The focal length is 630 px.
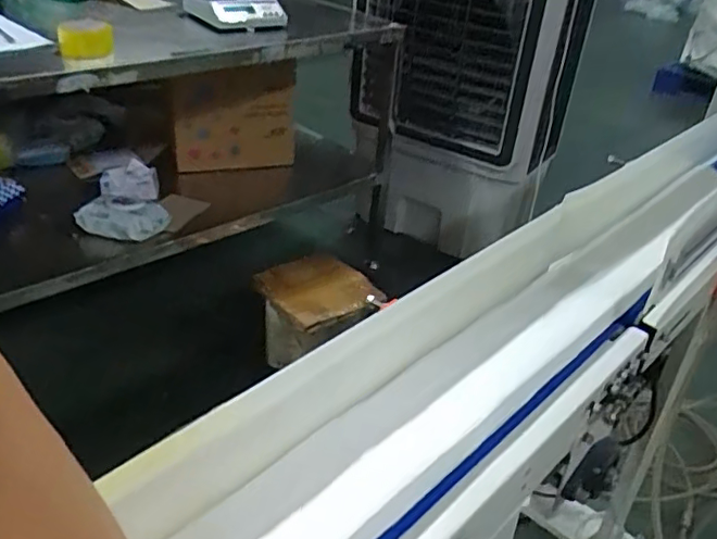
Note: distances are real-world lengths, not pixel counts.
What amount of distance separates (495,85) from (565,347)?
128.6 centimetres

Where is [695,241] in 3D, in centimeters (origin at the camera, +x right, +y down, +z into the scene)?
(42.8, -3.5, 79.4)

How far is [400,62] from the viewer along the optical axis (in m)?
1.999

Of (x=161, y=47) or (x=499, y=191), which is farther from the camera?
(x=499, y=191)

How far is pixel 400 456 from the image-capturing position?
492 millimetres

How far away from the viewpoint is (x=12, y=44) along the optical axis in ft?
4.052

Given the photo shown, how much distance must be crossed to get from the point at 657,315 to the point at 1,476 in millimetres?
716

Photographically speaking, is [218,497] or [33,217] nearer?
[218,497]

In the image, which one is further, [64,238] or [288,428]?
[64,238]

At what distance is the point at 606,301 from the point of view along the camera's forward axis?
27.60 inches

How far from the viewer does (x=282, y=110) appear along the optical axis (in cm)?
177.0

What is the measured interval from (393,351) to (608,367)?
24.5 cm

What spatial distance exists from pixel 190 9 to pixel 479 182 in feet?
3.259

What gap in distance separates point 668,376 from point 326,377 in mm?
738

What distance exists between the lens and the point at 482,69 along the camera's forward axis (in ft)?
5.922

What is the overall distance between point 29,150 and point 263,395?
1.478 meters

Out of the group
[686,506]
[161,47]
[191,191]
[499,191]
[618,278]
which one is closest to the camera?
[618,278]

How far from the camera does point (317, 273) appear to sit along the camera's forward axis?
1.656 m

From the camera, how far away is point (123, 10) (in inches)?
57.03

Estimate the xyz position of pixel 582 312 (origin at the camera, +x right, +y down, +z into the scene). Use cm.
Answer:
(24.5, 4.7, 68.4)

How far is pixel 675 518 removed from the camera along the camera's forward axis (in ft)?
4.501

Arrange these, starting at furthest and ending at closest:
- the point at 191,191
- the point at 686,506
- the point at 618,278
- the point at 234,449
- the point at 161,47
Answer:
the point at 191,191 → the point at 686,506 → the point at 161,47 → the point at 618,278 → the point at 234,449

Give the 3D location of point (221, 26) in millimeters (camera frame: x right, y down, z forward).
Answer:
(-314, -555, 1431)
